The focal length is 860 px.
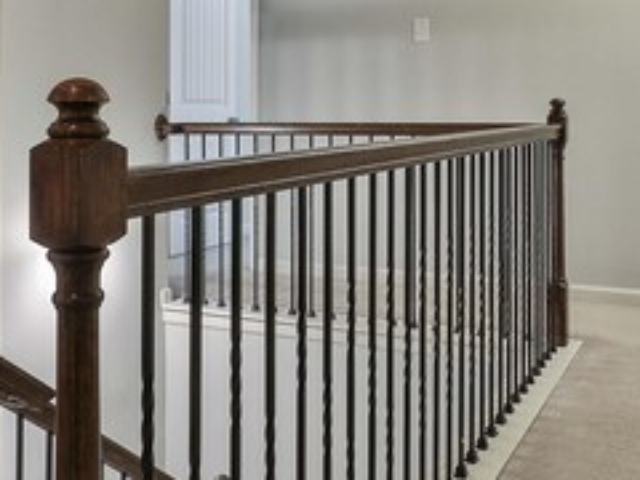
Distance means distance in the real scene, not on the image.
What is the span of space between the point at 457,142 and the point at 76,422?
125 cm

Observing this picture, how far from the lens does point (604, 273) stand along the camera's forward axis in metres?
4.27

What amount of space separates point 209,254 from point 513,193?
8.87ft

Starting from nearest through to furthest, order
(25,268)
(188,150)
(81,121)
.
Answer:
(81,121) → (25,268) → (188,150)

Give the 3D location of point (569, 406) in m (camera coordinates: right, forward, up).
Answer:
(0.78, 2.77, -0.51)

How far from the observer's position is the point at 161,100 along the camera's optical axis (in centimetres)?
431

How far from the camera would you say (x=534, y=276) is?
3032mm

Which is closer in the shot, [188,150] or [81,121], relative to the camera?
[81,121]

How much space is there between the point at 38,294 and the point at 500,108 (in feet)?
7.90

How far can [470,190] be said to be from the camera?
2440mm

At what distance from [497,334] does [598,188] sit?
1.77 m

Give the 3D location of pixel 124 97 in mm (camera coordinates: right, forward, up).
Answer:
(-927, 4082, 685)

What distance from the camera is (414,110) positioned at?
465 cm

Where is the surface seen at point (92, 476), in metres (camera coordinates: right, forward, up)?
(-0.23, 0.94, -0.23)

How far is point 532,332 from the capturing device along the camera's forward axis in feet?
10.0

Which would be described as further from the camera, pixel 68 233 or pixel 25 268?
pixel 25 268

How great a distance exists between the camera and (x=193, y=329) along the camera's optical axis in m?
1.10

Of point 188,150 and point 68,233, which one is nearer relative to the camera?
point 68,233

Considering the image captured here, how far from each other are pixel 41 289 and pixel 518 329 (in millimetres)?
1951

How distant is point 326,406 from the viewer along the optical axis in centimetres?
163

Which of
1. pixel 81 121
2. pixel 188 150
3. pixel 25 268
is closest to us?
pixel 81 121

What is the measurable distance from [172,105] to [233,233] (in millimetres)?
3769

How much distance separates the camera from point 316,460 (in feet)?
13.6
